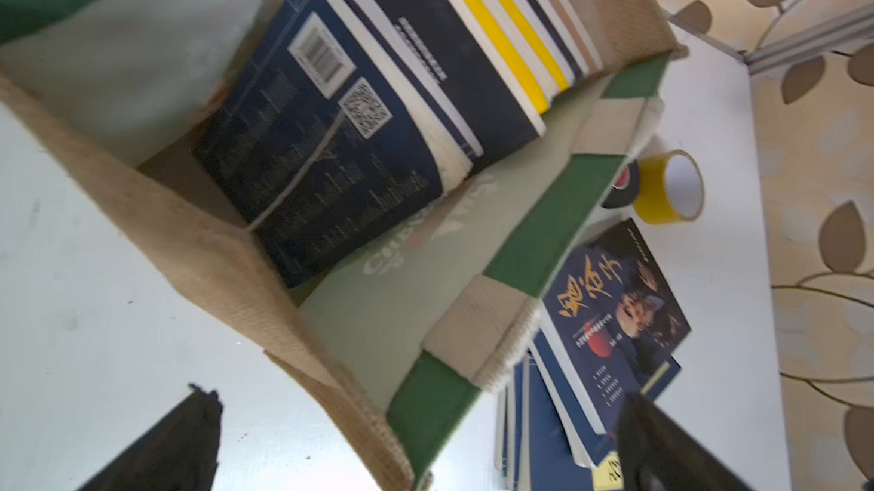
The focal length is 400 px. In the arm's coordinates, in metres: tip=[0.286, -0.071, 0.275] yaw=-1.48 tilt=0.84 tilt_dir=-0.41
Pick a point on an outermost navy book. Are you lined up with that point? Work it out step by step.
Outermost navy book: pixel (331, 127)
Spot straight below the gripper: (264, 329)
Offset right in the image ≈ 0.008 m
Offset up in the image ≈ 0.114 m
Image right, in the arm's axes = (cos(yaw), sin(yaw)) = (cos(-1.48), sin(-1.48)) = (0.091, -0.996)
Image up, in the arm's axes = (-sin(yaw), cos(yaw)) = (0.996, 0.091)
Move = offset right * image right + offset up * image up = 0.008 * (0.091, -0.996) + 0.114 * (0.996, 0.091) = (0.114, 0.002) m
Target = tip + move = (0.286, -0.071) + (0.114, 0.002) = (0.400, -0.069) m
Length of the move = sqrt(0.114^2 + 0.002^2) = 0.114 m
Lined up (within 0.02 m)? 0.114 >= 0.02, so no
